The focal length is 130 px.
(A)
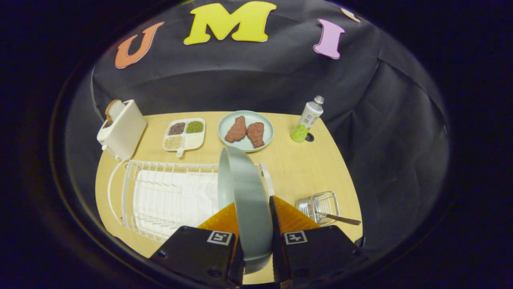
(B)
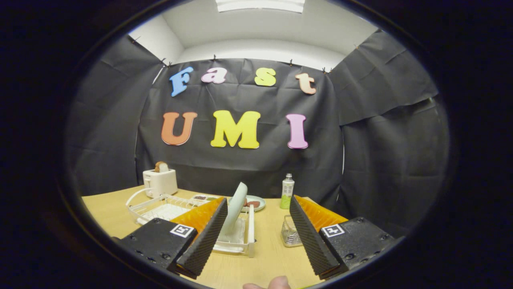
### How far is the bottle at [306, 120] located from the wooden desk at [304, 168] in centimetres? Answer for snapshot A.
Close to 19 cm.

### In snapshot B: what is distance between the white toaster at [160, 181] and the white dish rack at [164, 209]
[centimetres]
Roughly 18 cm in a straight line.

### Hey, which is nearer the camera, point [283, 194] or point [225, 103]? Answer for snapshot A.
I'd say point [283, 194].

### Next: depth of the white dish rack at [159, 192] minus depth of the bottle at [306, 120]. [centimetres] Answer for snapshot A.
Just about -14 cm.

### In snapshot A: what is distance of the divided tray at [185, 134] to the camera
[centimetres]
42 cm from the camera.

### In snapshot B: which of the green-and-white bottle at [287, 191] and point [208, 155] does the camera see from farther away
The farther one is point [208, 155].

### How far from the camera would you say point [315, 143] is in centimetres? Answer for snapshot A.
It's about 50 cm away.

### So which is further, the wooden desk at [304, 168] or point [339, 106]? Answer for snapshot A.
Point [339, 106] is deeper.

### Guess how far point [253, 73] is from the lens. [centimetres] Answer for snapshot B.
Roughly 100 cm from the viewpoint.

